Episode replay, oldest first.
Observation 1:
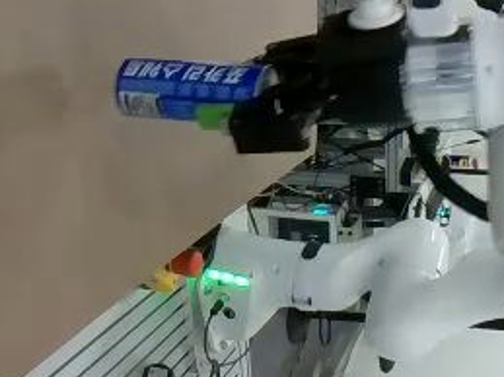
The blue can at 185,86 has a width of 5 centimeters.
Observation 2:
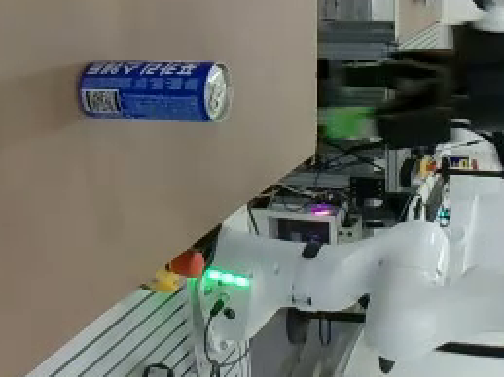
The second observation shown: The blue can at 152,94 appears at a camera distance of 58 centimeters.
